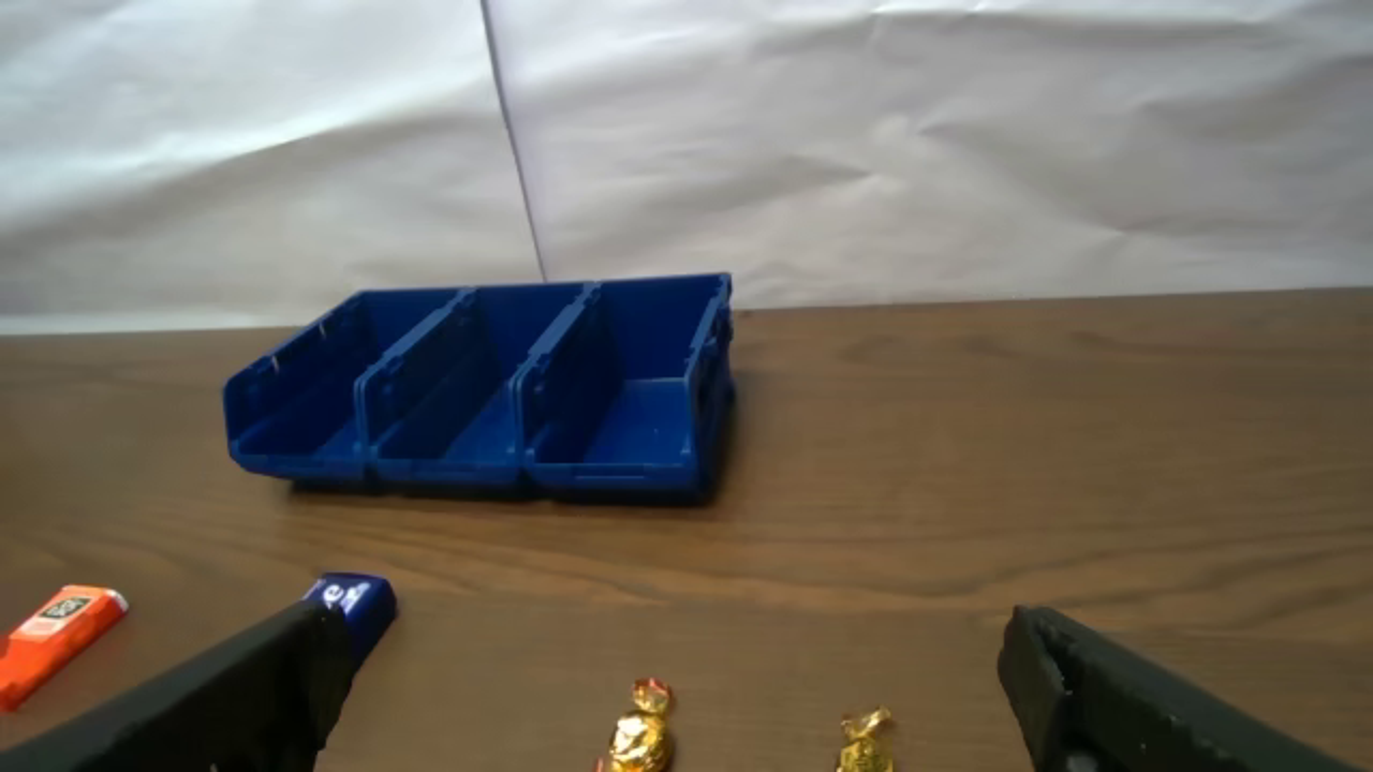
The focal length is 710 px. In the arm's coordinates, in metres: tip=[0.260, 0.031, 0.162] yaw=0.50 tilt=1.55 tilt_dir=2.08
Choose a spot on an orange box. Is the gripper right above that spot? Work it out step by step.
Orange box: at (61, 640)
Going straight down, the gripper lands: below the picture
Error right in the picture ≈ -0.337 m
Error up in the picture ≈ 0.161 m
Picture right, in the arm's axes = (cos(yaw), sin(yaw)) = (cos(0.50), sin(0.50)) = (0.878, 0.479)
Picture up, in the arm's axes = (-sin(yaw), cos(yaw)) = (-0.479, 0.878)
Move = error right × picture right + error up × picture up = -0.337 × (0.878, 0.479) + 0.161 × (-0.479, 0.878) = (-0.373, -0.020) m
New position = tip + move = (0.260, 0.031) + (-0.373, -0.020) = (-0.113, 0.011) m
Length of the move = √((-0.373)² + (-0.020)²) = 0.374 m
Lined up (within 0.02 m)? 0.374 ≥ 0.02, so no
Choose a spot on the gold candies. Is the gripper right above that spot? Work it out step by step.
Gold candies: at (640, 728)
Going straight down, the gripper lands: below the picture
Error right in the picture ≈ -0.040 m
Error up in the picture ≈ 0.093 m
Picture right, in the arm's axes = (cos(yaw), sin(yaw)) = (cos(0.50), sin(0.50)) = (0.878, 0.479)
Picture up, in the arm's axes = (-sin(yaw), cos(yaw)) = (-0.479, 0.878)
Move = error right × picture right + error up × picture up = -0.040 × (0.878, 0.479) + 0.093 × (-0.479, 0.878) = (-0.080, 0.062) m
New position = tip + move = (0.260, 0.031) + (-0.080, 0.062) = (0.180, 0.093) m
Length of the move = √((-0.080)² + 0.062²) = 0.101 m
Lined up (within 0.02 m)? 0.101 ≥ 0.02, so no
